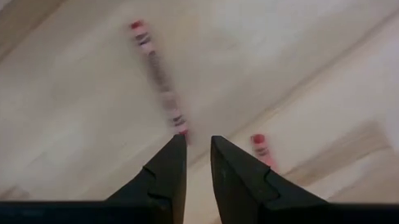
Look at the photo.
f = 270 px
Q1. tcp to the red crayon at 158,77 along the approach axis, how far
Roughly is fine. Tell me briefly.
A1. That'd be 3 inches.

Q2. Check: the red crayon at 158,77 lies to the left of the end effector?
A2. yes

